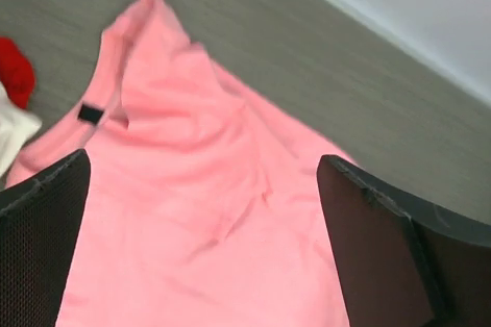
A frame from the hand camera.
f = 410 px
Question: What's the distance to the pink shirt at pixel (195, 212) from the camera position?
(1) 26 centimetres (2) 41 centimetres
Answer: 2

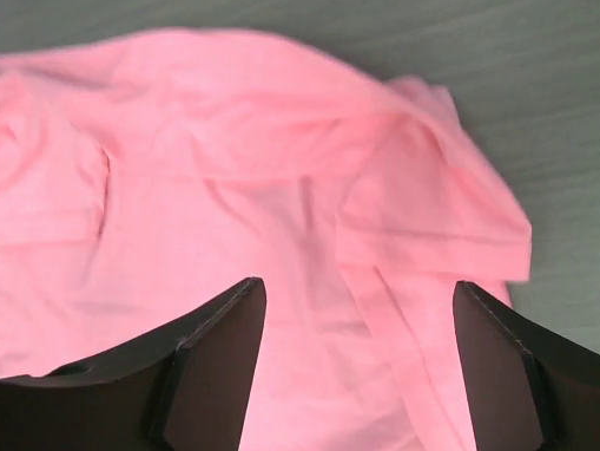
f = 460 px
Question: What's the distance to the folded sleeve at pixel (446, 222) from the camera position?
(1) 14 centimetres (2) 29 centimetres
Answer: 2

